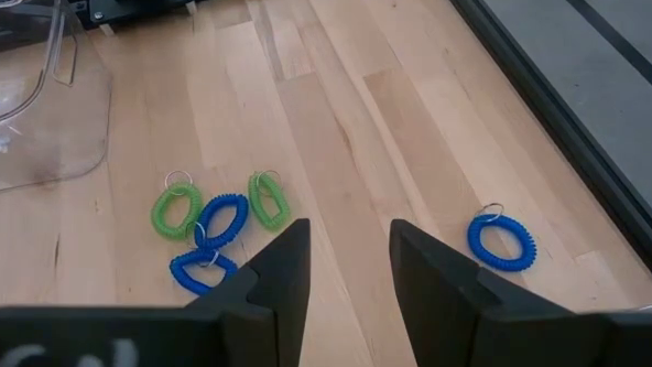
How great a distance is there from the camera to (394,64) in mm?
418

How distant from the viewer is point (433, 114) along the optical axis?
1.259 feet

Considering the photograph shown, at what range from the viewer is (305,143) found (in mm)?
367

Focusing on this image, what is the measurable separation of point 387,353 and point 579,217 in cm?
21.3

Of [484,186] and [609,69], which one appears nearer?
[484,186]

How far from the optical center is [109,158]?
0.36 metres

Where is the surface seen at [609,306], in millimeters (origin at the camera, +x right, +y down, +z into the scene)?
(227, 99, 291)

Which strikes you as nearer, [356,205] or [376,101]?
[356,205]

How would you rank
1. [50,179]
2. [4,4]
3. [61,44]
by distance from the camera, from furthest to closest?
[4,4]
[50,179]
[61,44]

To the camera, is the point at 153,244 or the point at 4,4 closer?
the point at 153,244

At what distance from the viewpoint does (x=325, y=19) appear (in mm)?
455

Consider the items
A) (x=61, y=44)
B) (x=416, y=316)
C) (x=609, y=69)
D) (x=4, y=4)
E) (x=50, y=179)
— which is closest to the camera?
(x=416, y=316)

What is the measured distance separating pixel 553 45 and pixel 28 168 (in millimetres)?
1961

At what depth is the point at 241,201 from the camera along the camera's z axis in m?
0.33

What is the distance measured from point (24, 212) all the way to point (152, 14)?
27.7cm

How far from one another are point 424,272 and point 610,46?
2.12m

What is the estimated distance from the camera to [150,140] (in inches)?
14.64

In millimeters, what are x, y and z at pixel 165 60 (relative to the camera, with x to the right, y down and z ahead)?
(-193, -148, 425)

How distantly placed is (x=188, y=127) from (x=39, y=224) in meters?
0.17

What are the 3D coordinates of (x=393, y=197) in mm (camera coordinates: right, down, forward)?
(63, 13, 338)

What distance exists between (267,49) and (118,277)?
295mm

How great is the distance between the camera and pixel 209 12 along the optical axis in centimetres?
46.3

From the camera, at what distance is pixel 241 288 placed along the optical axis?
0.213 feet
